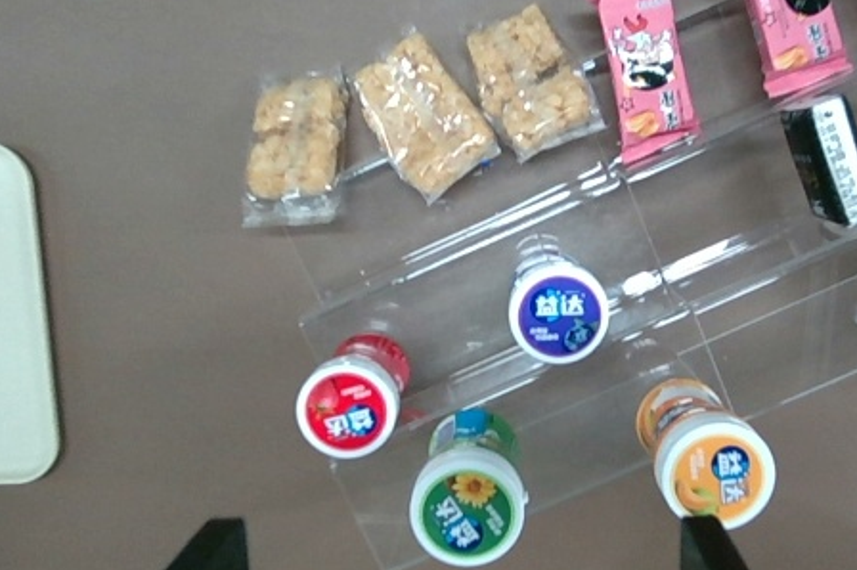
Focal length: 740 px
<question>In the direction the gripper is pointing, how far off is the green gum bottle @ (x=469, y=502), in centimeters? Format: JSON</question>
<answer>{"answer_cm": 18}</answer>
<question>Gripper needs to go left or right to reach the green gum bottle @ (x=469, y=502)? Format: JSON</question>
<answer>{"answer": "left"}</answer>
